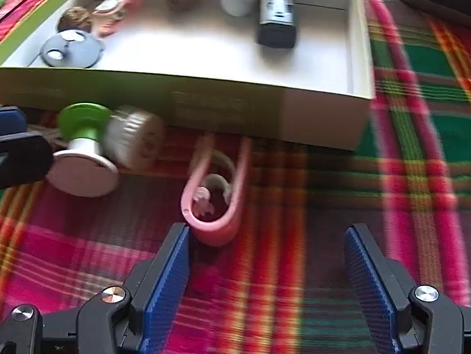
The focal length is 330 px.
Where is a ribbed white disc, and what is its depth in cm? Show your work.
Position in the image: (136, 131)
Edge pixels: (122, 168), (143, 110)
Span in the image = sqrt((143 - 122)^2 + (168 - 110)^2) = 62 px
True span: about 2.6 cm
Distance from the camera = focal length * true span / span in the image = 330 * 2.6 / 62 = 13.8 cm
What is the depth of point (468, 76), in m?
0.20
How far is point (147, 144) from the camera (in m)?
0.14
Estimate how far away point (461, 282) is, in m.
0.11
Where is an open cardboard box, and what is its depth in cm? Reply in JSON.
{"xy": [174, 100], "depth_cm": 14.5}
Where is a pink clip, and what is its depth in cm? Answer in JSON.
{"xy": [215, 195], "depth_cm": 13.7}
